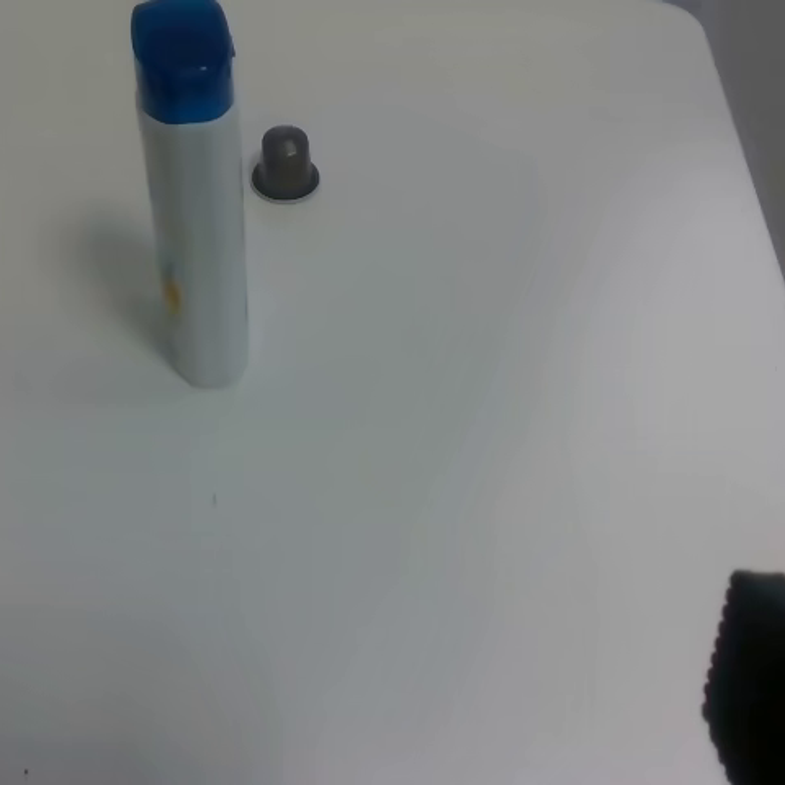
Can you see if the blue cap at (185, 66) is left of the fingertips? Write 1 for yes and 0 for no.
1

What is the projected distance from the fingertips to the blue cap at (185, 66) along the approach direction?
232mm

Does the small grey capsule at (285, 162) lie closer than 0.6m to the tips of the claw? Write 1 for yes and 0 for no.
1

